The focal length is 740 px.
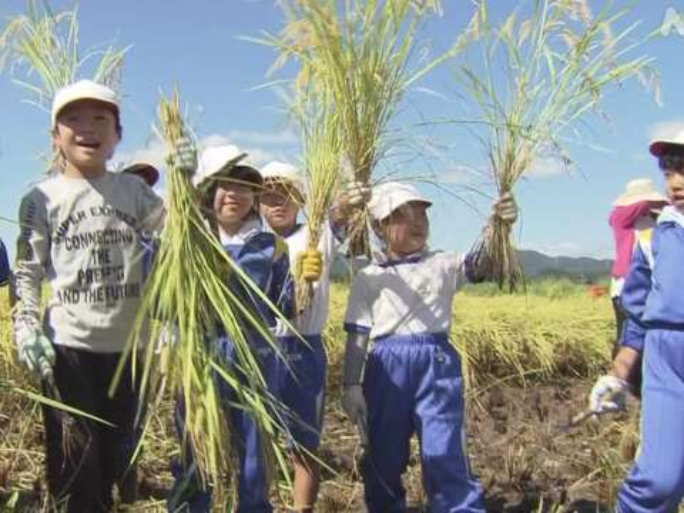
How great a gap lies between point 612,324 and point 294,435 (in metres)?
5.42

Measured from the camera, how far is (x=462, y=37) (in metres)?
2.74

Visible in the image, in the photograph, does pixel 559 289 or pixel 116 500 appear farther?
pixel 559 289

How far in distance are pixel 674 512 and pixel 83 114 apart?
95.4 inches

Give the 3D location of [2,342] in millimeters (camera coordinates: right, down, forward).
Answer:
(-2057, 522, 4395)

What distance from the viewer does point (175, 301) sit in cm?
221

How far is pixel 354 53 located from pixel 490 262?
0.95 m

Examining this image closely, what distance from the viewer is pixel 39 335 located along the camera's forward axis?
7.75 ft

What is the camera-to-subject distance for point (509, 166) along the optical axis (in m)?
2.70

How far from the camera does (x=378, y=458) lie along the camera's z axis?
2.85 meters

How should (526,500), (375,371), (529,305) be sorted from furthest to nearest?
1. (529,305)
2. (526,500)
3. (375,371)

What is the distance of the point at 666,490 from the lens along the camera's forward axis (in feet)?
7.90

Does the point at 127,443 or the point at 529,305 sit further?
the point at 529,305

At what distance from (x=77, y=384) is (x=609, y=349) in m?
5.66

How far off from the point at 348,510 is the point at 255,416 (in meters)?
1.21

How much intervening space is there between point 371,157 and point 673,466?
56.6 inches

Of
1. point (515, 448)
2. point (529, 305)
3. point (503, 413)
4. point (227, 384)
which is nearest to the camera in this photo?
point (227, 384)

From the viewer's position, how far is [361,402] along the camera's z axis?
112 inches

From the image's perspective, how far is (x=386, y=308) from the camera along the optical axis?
2909 mm

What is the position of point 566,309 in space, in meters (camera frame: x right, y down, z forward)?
(2.29, 0.54, 7.58)

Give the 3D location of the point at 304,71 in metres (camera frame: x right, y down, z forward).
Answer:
(-0.14, -0.66, 2.65)

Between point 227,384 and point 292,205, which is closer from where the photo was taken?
point 227,384

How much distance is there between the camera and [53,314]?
256cm
